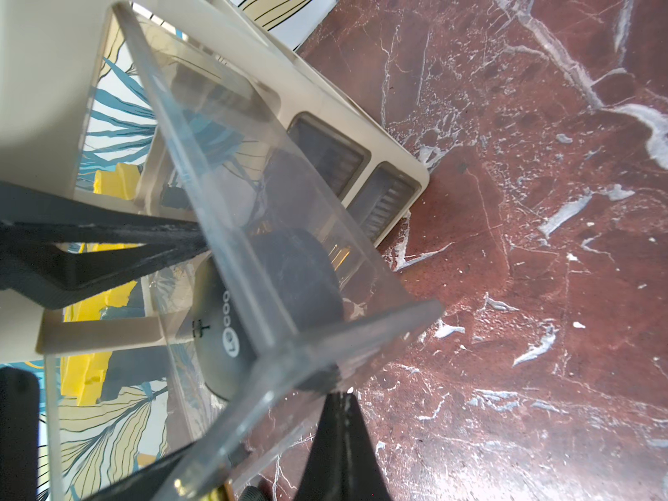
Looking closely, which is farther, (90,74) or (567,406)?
(567,406)

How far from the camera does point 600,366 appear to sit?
0.169 meters

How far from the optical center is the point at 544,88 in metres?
0.201

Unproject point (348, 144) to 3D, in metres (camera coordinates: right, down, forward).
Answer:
(0.009, -0.063, 0.176)

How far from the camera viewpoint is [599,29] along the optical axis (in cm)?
18.2

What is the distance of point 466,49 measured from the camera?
0.796ft

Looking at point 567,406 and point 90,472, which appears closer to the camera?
point 567,406

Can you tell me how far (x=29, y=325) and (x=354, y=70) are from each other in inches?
13.79

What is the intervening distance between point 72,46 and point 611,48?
284 millimetres

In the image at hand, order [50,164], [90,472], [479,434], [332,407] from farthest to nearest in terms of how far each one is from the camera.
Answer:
[90,472] → [479,434] → [50,164] → [332,407]

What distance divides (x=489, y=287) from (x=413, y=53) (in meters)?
0.225

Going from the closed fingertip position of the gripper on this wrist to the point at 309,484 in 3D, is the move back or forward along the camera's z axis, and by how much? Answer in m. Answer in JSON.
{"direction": "back", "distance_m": 0.035}

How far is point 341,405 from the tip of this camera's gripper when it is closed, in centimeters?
1.2

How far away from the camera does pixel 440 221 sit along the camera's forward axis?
245 millimetres

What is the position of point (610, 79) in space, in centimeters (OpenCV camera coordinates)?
(17.8, -10.3, 17.7)

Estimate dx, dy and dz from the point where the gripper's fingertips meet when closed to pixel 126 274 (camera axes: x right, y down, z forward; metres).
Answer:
(-0.094, -0.039, 0.031)

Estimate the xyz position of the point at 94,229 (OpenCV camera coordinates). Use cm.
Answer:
(-8.2, -0.7, 9.8)

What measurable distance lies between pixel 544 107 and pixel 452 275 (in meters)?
0.132

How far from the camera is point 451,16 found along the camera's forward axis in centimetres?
25.5

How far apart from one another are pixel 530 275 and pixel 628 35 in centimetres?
15.2

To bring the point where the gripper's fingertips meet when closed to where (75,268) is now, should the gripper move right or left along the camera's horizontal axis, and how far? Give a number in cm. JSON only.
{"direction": "left", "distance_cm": 11.5}

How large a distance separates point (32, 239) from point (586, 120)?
292 millimetres

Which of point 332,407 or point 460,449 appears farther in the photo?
point 460,449

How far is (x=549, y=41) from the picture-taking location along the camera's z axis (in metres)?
0.201

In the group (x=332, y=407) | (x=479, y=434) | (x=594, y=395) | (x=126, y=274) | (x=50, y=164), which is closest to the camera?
(x=332, y=407)

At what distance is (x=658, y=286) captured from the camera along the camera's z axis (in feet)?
0.510

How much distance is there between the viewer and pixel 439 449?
0.746 ft
